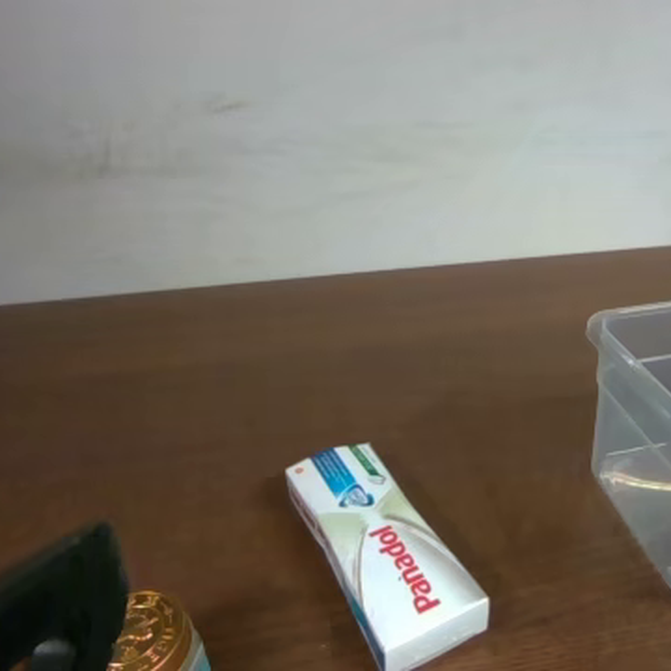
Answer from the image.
Query: Does the gold-capped jar appear on the left or right relative to the tool tip?
Result: left
Query: How far forward of the tool tip is the gold-capped jar, along the tool axis?
Result: about 70 mm
Query: In the gripper's frame of reference, is the gold-capped jar up or down from the jaws' axis, and how much?
Result: 117 mm down
